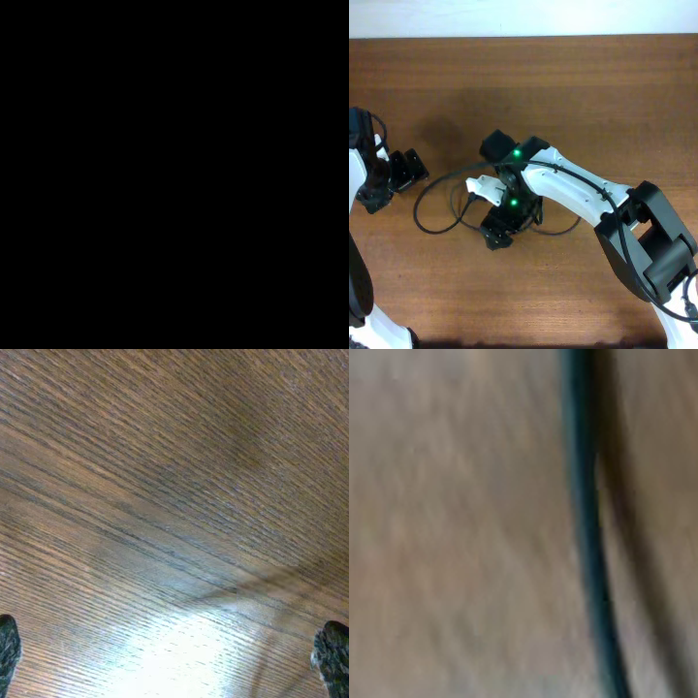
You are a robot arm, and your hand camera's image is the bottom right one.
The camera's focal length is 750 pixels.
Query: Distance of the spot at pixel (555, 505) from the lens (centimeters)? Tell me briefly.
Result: The spot at pixel (555, 505) appears at a camera distance of 11.2 cm.
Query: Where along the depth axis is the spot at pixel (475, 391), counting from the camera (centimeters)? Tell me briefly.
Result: From the viewpoint of this photo, the spot at pixel (475, 391) is 11.6 cm away.
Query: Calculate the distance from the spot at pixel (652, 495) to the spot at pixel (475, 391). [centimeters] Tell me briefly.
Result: The spot at pixel (652, 495) and the spot at pixel (475, 391) are 3.2 cm apart.
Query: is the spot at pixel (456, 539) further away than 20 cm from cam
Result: no
